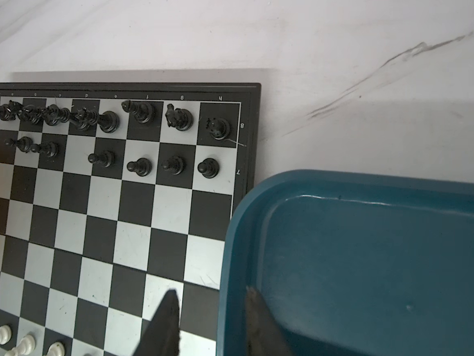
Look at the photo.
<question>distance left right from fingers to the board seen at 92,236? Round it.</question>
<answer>11 cm to the left</answer>
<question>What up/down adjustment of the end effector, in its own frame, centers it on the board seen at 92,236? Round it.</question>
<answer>10 cm down</answer>
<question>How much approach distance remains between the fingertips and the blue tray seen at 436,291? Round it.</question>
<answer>approximately 6 cm</answer>
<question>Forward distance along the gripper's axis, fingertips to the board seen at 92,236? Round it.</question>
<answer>approximately 14 cm</answer>
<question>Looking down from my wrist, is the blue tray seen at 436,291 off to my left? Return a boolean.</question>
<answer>false</answer>
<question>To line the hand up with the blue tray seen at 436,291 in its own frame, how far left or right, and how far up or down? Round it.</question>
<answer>16 cm to the right; 8 cm down</answer>
